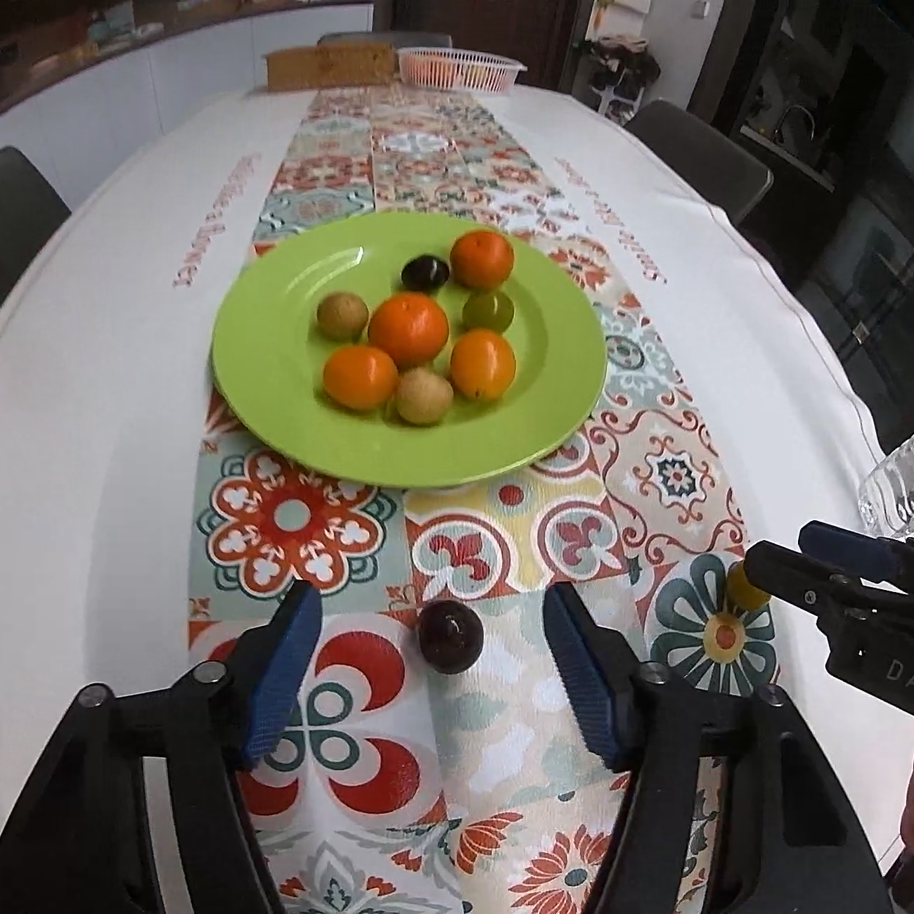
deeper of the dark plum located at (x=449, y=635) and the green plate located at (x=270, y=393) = green plate
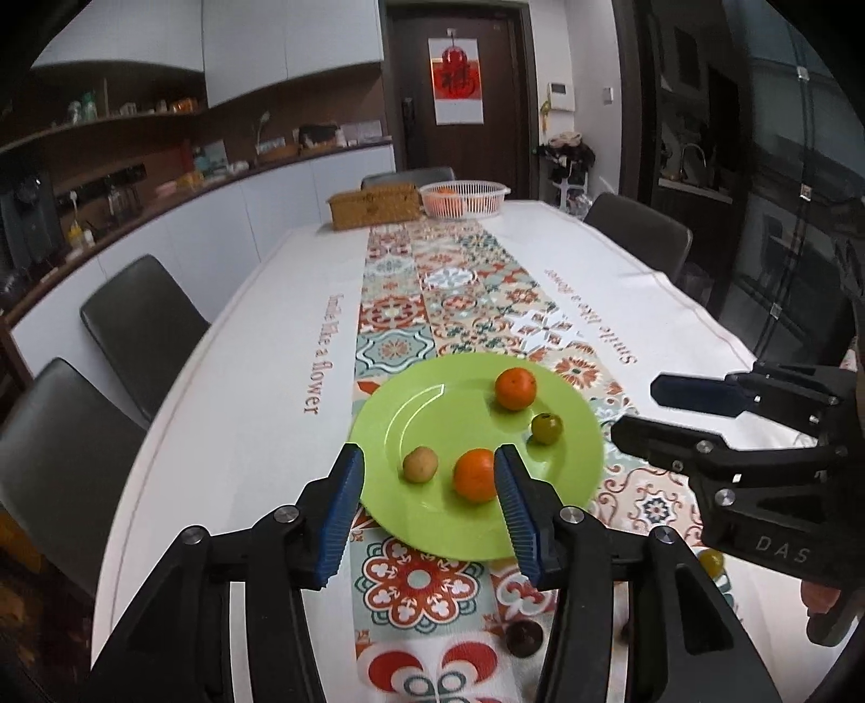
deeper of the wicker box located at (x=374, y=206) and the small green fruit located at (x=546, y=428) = wicker box
